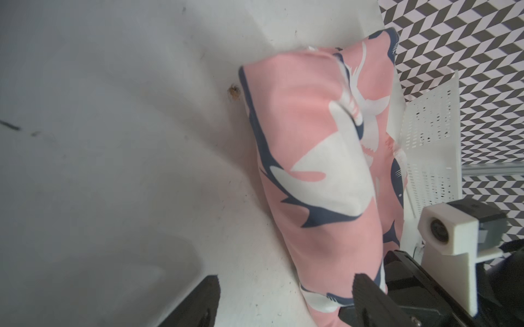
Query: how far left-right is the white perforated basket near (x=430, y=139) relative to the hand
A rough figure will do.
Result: 33 cm right to line up with the white perforated basket.
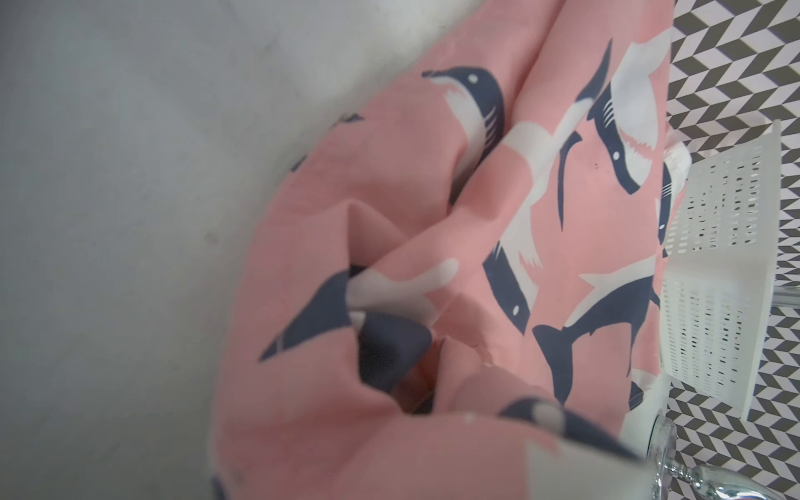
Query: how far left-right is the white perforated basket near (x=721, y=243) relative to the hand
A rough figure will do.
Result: 35 cm right to line up with the white perforated basket.
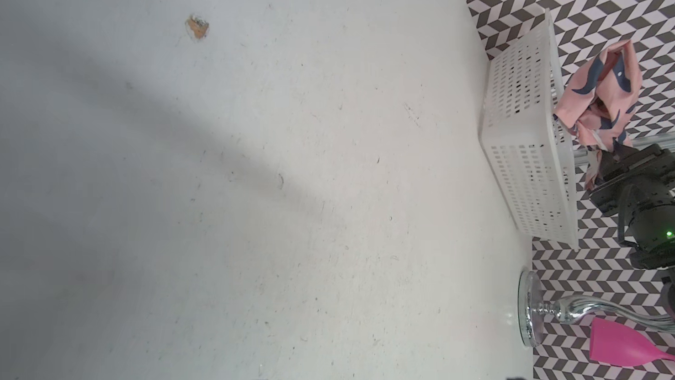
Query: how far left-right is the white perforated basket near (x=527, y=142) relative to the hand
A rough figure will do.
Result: 24 cm right to line up with the white perforated basket.
